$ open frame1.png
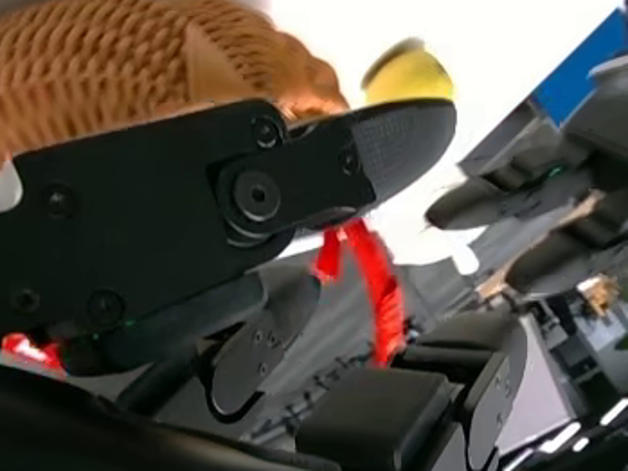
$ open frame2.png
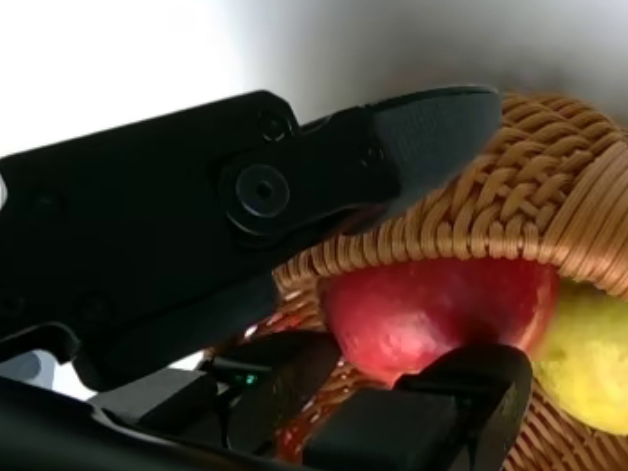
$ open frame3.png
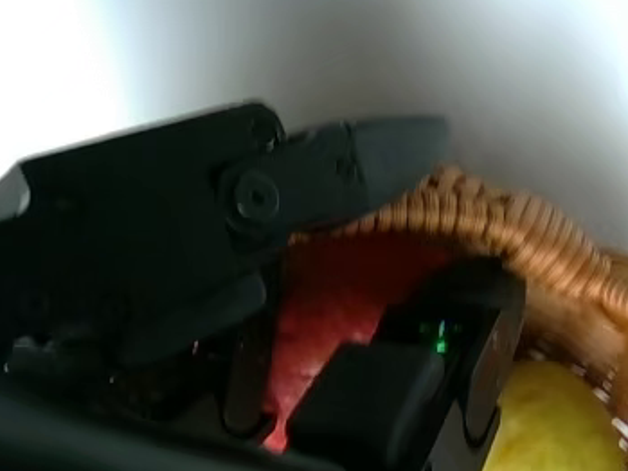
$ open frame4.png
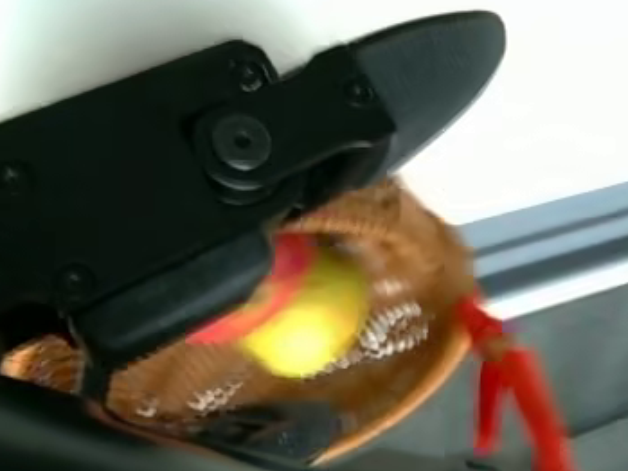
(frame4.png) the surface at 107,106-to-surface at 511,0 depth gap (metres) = 0.211
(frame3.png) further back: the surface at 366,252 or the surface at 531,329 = surface at 531,329
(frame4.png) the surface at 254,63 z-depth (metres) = 0.090
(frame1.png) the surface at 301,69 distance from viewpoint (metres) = 0.297
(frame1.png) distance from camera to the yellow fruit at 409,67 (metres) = 0.477
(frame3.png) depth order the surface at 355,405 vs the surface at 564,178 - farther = surface at 564,178
